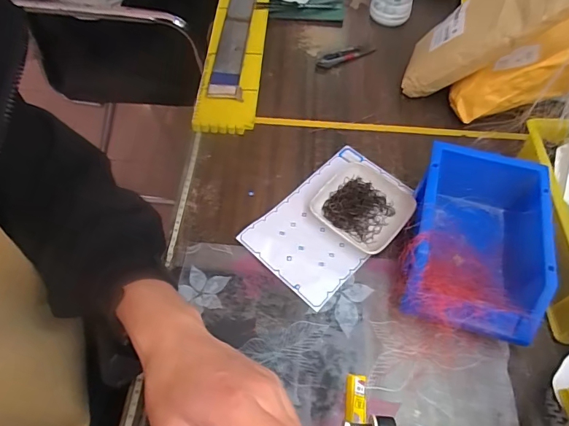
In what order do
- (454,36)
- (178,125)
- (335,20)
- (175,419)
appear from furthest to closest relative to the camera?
(178,125) > (335,20) > (454,36) > (175,419)

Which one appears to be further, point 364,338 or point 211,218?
point 211,218

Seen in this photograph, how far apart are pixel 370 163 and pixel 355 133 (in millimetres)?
59

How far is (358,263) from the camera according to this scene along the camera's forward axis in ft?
1.466

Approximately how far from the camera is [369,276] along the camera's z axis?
1.443ft

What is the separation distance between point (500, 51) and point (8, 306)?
1.846ft

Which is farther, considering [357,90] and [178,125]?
[178,125]

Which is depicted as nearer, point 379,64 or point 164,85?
point 379,64

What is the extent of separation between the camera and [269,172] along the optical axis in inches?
20.08

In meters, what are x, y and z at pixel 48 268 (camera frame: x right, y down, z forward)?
(-0.202, 0.047, 0.351)

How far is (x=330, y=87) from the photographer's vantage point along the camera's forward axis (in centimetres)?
61.4

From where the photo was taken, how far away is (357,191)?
490 millimetres

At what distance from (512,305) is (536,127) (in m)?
0.226

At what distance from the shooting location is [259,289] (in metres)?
0.428

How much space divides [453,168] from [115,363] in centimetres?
39.4

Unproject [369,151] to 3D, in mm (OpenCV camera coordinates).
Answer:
(111, -81, 537)

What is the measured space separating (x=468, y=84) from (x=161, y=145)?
4.192 ft

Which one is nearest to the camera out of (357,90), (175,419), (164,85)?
(175,419)

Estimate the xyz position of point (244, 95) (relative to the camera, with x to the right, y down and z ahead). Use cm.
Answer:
(-5.5, -16.3, 56.5)

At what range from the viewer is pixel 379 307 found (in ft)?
1.388

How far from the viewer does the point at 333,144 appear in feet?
1.771

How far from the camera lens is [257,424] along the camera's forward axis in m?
0.218

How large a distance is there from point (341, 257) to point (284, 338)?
109 millimetres
